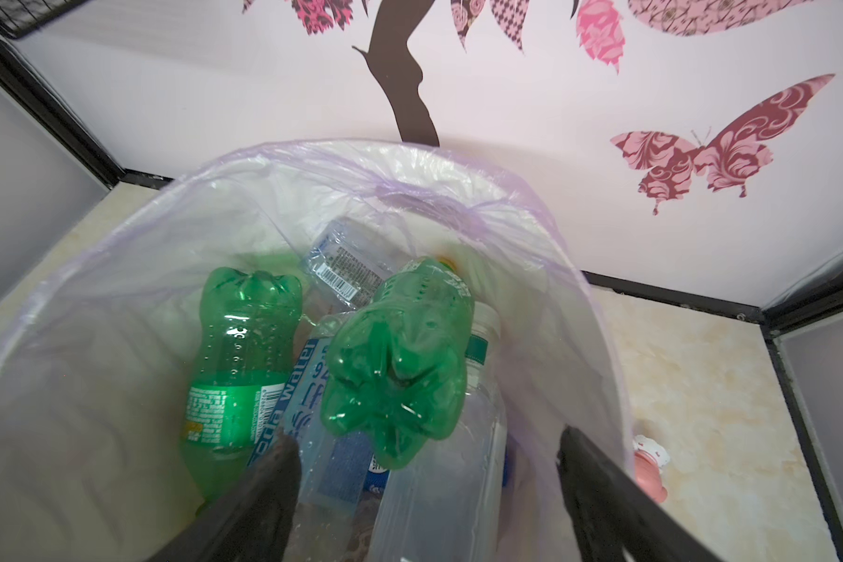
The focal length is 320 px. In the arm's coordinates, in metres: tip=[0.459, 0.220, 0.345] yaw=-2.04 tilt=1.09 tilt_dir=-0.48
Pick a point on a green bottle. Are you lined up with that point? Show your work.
Green bottle: pixel (249, 303)
Where the gripper would land if lowered vertically: (423, 497)
Offset right in the image: about -0.124 m
Offset up in the image: about 0.095 m
Image right, in the arm's axes = (cos(yaw), sin(yaw)) = (cos(-2.04), sin(-2.04)) = (-0.452, -0.892)
Image up, in the arm's axes = (-sin(yaw), cos(yaw)) = (0.892, -0.452)
Move = offset right * image right + offset up * image up = -0.124 * (-0.452, -0.892) + 0.095 * (0.892, -0.452) = (0.141, 0.068) m
Goal = tip + move = (0.459, 0.220) + (0.141, 0.068) = (0.600, 0.288) m
Distance to move = sqrt(0.141^2 + 0.068^2) = 0.157 m
Lined up (within 0.02 m)? 0.157 >= 0.02, so no
